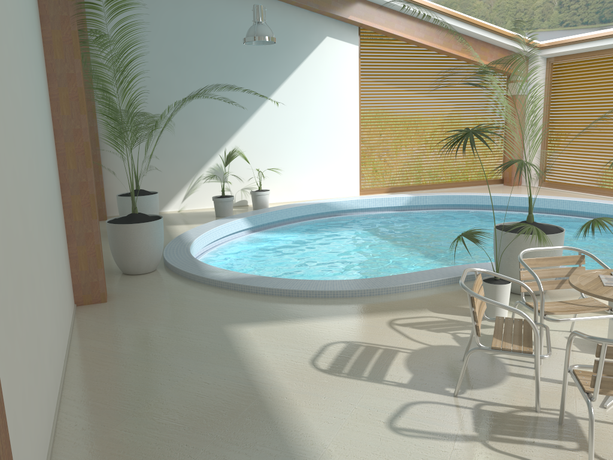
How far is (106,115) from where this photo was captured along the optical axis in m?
5.80

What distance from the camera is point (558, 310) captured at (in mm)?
3867

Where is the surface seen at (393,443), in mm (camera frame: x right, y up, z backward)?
(483, -1183, -2942)

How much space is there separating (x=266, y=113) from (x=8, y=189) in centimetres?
873

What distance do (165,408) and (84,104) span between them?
121 inches

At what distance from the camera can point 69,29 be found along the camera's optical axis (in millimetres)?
4834

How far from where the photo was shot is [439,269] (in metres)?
5.94

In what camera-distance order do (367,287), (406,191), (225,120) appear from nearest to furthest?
(367,287)
(225,120)
(406,191)

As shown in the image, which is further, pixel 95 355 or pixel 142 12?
pixel 142 12

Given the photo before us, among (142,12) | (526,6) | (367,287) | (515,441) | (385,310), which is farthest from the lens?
(526,6)

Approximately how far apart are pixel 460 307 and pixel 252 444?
8.89 ft

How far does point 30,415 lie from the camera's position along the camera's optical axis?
254 cm

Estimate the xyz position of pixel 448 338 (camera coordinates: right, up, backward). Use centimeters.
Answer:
(115, -88, -431)

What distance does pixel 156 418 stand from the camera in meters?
3.26

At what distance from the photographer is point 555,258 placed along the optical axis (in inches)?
162

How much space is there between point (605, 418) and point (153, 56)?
30.9 feet

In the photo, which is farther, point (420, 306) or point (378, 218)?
point (378, 218)

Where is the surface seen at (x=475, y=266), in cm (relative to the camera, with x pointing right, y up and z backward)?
(191, -42, -602)

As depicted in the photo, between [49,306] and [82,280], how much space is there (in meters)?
1.82

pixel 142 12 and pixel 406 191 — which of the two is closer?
pixel 142 12

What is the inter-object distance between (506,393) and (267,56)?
8.89 m

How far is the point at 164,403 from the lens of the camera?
342 cm

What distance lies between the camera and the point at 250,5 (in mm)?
10476
